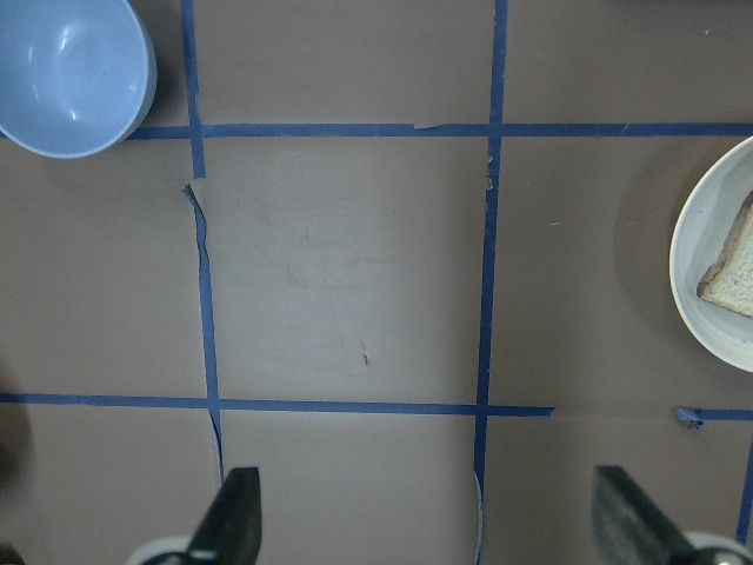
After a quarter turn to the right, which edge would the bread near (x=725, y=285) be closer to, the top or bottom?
bottom
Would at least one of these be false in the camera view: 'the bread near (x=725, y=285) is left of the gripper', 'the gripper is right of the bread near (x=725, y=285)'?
yes
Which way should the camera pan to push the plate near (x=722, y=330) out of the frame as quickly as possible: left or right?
left
